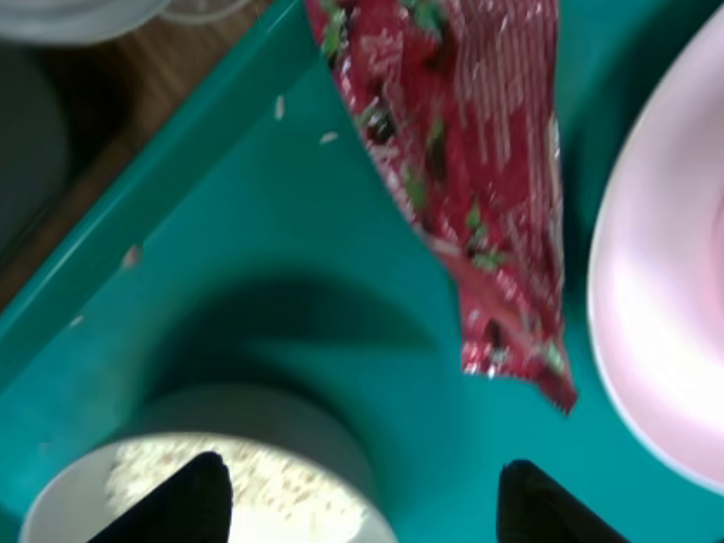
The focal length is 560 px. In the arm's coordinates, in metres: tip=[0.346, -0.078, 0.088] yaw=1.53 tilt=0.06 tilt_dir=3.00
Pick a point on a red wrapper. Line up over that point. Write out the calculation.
Red wrapper: at (439, 38)
Where the gripper would land: (362, 277)
Error right in the image ≈ 0.017 m
Error up in the image ≈ 0.070 m
Image right, in the arm's axes = (cos(yaw), sin(yaw)) = (cos(1.53), sin(1.53)) = (0.041, 0.999)
Image up, in the arm's axes = (-sin(yaw), cos(yaw)) = (-0.999, 0.041)
Move = error right · image right + error up · image up = 0.017 · (0.041, 0.999) + 0.070 · (-0.999, 0.041) = (-0.069, 0.020) m
New position = tip + move = (0.346, -0.078) + (-0.069, 0.020) = (0.277, -0.058) m
Length of the move = √((-0.069)² + 0.020²) = 0.072 m
Already lined up (within 0.02 m)? 0.072 ≥ 0.02, so no
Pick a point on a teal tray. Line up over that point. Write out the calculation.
Teal tray: at (285, 291)
Where the gripper would land: (362, 277)
Error right in the image ≈ -0.025 m
Error up in the image ≈ -0.006 m
Image right, in the arm's axes = (cos(yaw), sin(yaw)) = (cos(1.53), sin(1.53)) = (0.041, 0.999)
Image up, in the arm's axes = (-sin(yaw), cos(yaw)) = (-0.999, 0.041)
Move = error right · image right + error up · image up = -0.025 · (0.041, 0.999) + (-0.006) · (-0.999, 0.041) = (0.005, -0.025) m
New position = tip + move = (0.346, -0.078) + (0.005, -0.025) = (0.351, -0.103) m
Length of the move = √(0.005² + (-0.025)²) = 0.025 m
Already lined up (within 0.02 m)? 0.025 ≥ 0.02, so no
